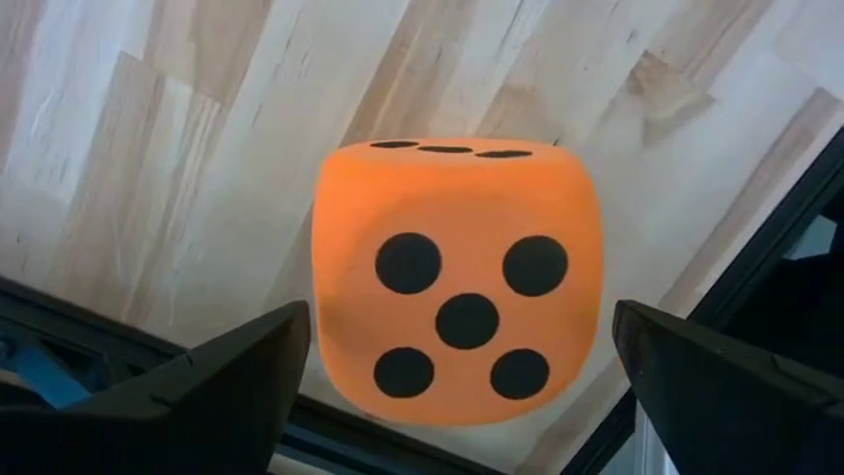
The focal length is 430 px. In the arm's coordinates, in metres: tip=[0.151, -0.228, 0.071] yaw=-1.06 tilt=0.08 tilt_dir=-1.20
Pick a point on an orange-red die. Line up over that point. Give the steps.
Orange-red die: at (454, 276)
Spot straight below the gripper: (463, 311)
Gap right in the picture ≈ -0.003 m
Gap up in the picture ≈ 0.010 m
Picture right, in the arm's axes = (cos(yaw), sin(yaw)) = (cos(-1.06), sin(-1.06)) = (0.489, -0.872)
Picture up, in the arm's axes = (-sin(yaw), cos(yaw)) = (0.872, 0.489)
Move = gap right * picture right + gap up * picture up = -0.003 * (0.489, -0.872) + 0.010 * (0.872, 0.489) = (0.007, 0.008) m
New position = tip + move = (0.151, -0.228) + (0.007, 0.008) = (0.158, -0.220) m
Length of the move = sqrt(0.007^2 + 0.008^2) = 0.011 m
Lined up to begin with (within 0.02 m)? 0.011 < 0.02, so yes
